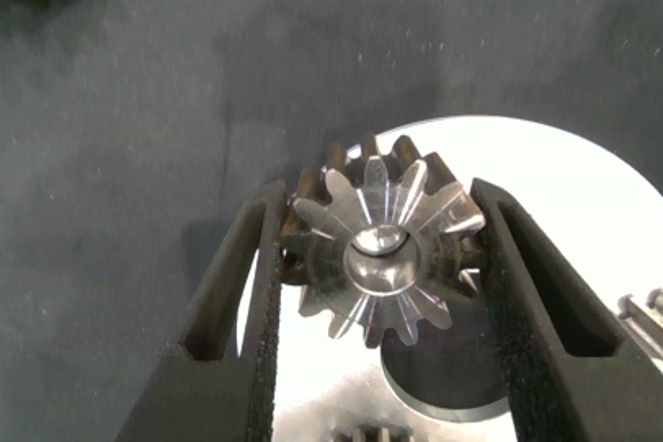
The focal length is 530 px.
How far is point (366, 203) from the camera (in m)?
0.103
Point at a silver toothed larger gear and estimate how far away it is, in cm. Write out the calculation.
Pixel: (376, 247)
Opposite edges: (368, 346), (397, 143)
Size in the image = √((397 - 368)² + (346 - 143)²) = 205 px
Physical size ≈ 4.5 cm
Depth = focal length × physical size / size in the image = 530 × 4.5 / 205 = 11.6 cm
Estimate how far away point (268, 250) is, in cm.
10.1
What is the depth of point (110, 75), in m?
0.149
